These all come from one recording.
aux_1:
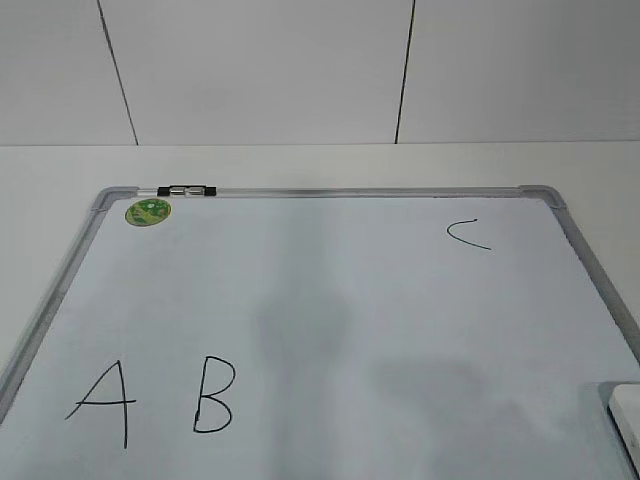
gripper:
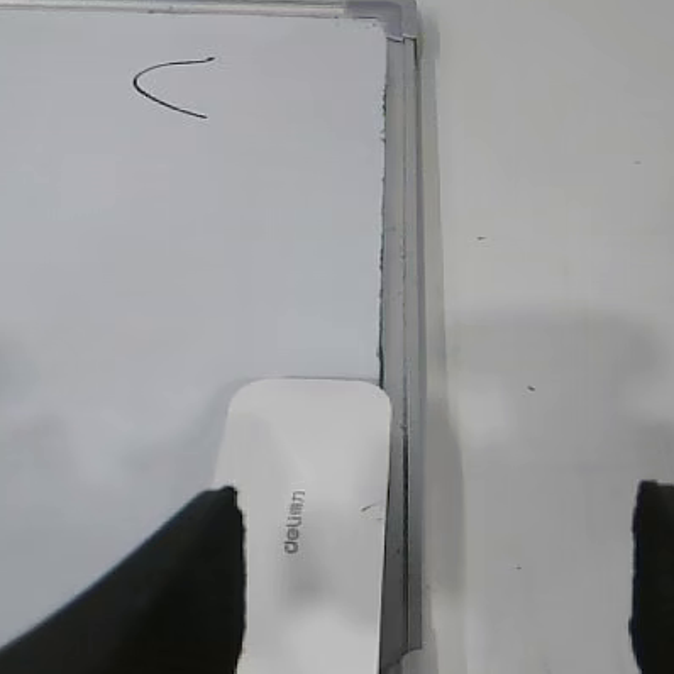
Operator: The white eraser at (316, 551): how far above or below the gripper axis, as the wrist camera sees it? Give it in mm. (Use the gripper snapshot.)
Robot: 102 mm down.
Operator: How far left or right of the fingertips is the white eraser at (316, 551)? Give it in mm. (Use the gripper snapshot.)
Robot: 39 mm left.
